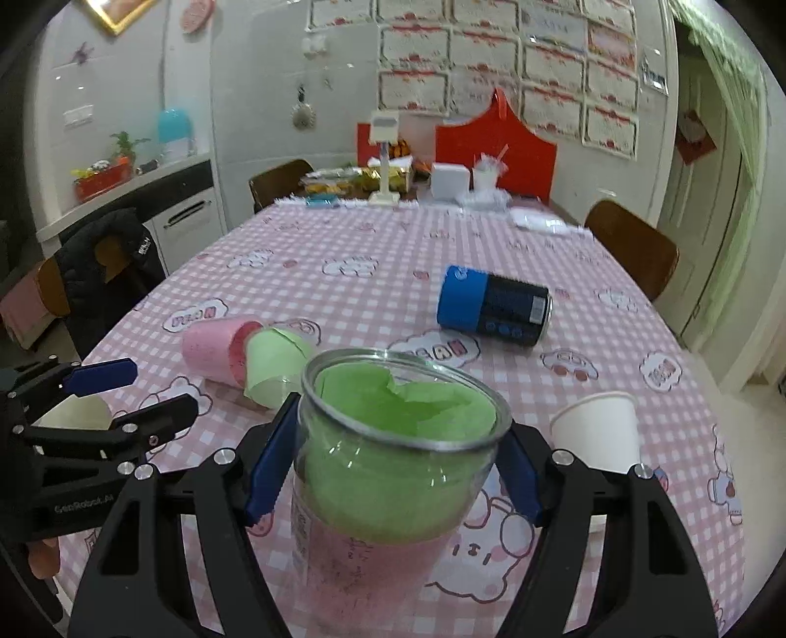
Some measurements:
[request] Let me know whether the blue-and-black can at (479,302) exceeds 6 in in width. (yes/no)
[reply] No
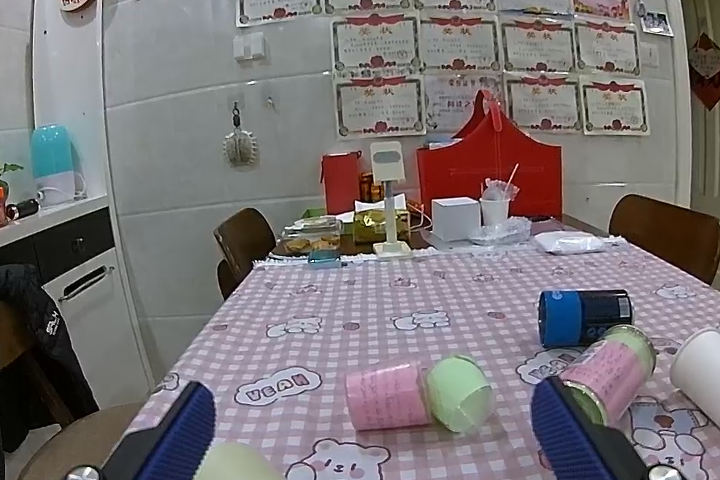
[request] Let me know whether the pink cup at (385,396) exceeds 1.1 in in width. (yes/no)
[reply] Yes
